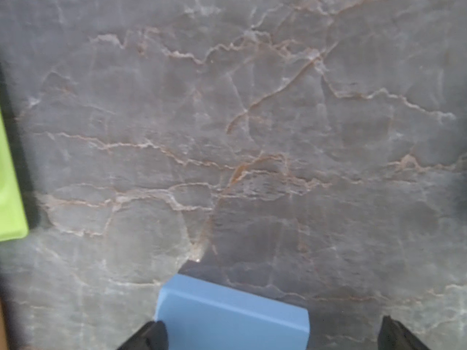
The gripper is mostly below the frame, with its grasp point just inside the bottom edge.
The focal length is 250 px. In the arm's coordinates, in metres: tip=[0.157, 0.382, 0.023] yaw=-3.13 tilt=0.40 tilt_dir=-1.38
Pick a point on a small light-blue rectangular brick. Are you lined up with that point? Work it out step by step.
Small light-blue rectangular brick: pixel (237, 335)
Where the gripper would land: (270, 339)
Error right in the picture: about -0.013 m
Error up in the picture: about 0.000 m
Picture right, in the arm's axes = (cos(yaw), sin(yaw)) = (cos(-3.13), sin(-3.13)) = (-1.000, -0.012)
Picture up, in the arm's axes = (-sin(yaw), cos(yaw)) = (0.012, -1.000)
Move = error right * picture right + error up * picture up = -0.013 * (-1.000, -0.012) + 0.000 * (0.012, -1.000) = (0.013, 0.000) m
New position = tip + move = (0.157, 0.382) + (0.013, 0.000) = (0.170, 0.382) m
Distance to move = sqrt(0.013^2 + 0.000^2) = 0.013 m
Lined up (within 0.02 m)? 0.013 < 0.02, so yes
